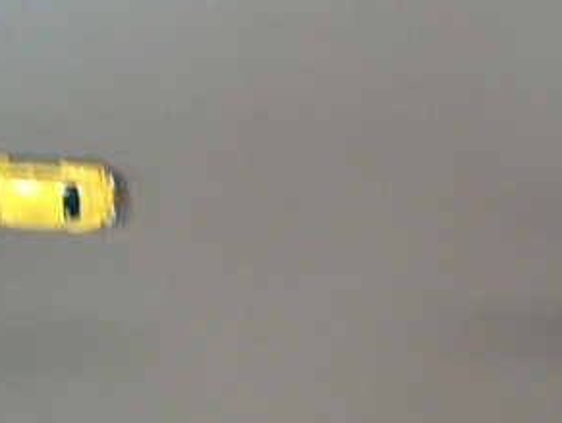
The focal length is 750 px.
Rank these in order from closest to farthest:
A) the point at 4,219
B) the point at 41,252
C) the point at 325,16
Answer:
the point at 325,16 < the point at 4,219 < the point at 41,252

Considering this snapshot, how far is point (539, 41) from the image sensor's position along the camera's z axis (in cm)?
47.7

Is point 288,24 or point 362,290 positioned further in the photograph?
point 362,290

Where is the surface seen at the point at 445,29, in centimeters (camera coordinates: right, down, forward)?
(10.8, -11.9, 48.5)

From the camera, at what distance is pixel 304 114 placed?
0.513 metres

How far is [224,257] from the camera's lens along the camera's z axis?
1.787 ft

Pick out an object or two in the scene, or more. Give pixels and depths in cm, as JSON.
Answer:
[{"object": "car", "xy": [37, 194], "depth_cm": 51.9}]

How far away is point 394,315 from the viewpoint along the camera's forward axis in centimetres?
53.5

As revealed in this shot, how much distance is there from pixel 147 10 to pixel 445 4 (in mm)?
197

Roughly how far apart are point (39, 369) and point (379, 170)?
300 millimetres

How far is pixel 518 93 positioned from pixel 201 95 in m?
0.214

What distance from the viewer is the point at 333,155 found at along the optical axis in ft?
1.693

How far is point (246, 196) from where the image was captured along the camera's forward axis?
532 millimetres

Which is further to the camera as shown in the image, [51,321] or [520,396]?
[51,321]

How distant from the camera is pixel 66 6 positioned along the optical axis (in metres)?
0.519

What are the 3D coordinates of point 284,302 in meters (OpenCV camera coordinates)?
(0.004, 0.066, 0.546)

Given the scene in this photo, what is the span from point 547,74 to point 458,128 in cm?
6.8

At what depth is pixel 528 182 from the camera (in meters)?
0.499
